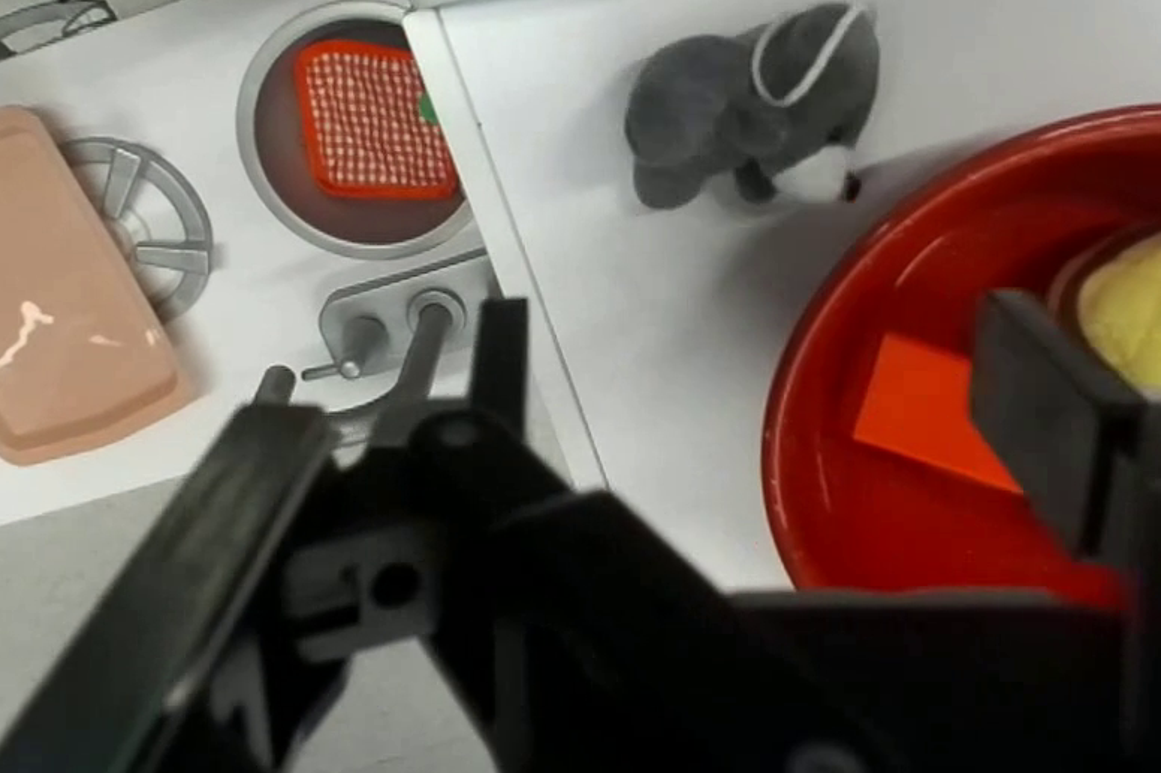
[request] Taking x to grow rightward, would the offset dx = x_object - x_centre for the red bowl at (x=884, y=525) be negative or positive?
[reply] positive
[request] Zoomed in at the bottom of this image and scrolling up, which of the orange block at (x=917, y=423) or the bear plush toy comes into view first?
[reply] the orange block
[request] Which side of the frame, left or right, holds the red bowl at (x=884, y=525)?
[reply] right
[request] Say someone nudges the orange block at (x=917, y=423) straight toward the middle of the picture. Would it slide left or right?
[reply] left
